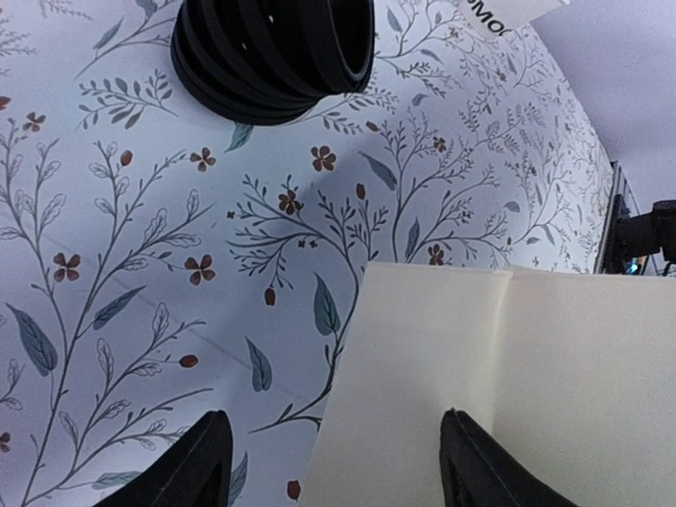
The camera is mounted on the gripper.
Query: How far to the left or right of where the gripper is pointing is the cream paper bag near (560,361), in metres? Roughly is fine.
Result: Around 0.06 m right.
